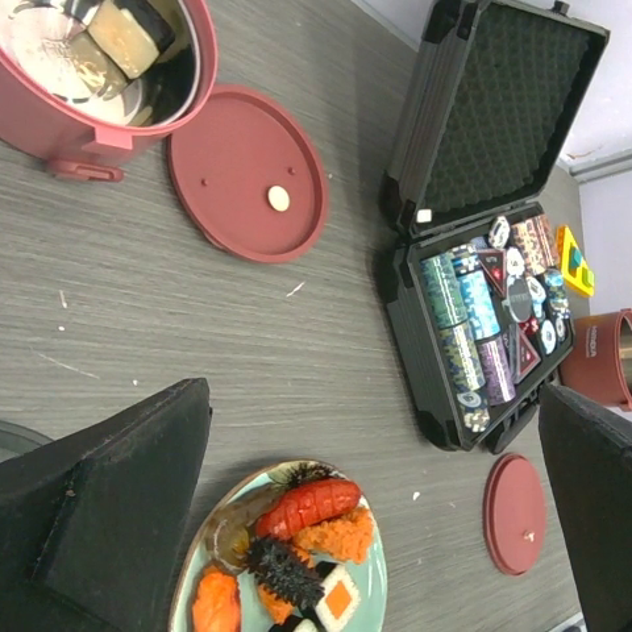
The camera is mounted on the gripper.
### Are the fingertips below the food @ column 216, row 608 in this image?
no

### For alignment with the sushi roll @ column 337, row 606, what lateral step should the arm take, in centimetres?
3.1 to the left

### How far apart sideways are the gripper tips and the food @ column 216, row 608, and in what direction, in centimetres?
10.1 to the left

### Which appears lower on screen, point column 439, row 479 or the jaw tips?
point column 439, row 479

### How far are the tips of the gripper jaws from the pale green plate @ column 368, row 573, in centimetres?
37.7

